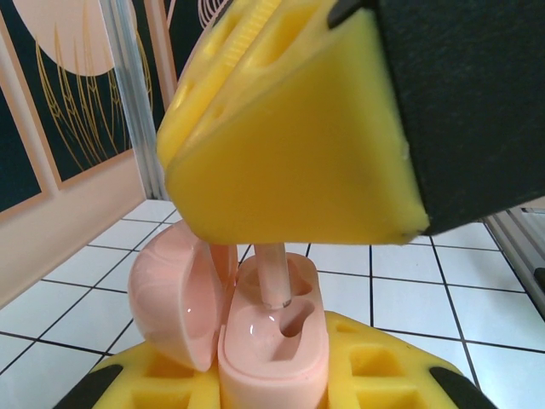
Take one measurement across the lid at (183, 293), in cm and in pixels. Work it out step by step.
True size ≈ 2.0 cm
Edge pixels: (128, 280), (223, 303)
Size in pixels = √((223 - 128)² + (303 - 280)²) = 98 px
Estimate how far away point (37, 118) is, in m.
0.54
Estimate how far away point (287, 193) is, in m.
0.05
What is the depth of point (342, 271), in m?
0.50
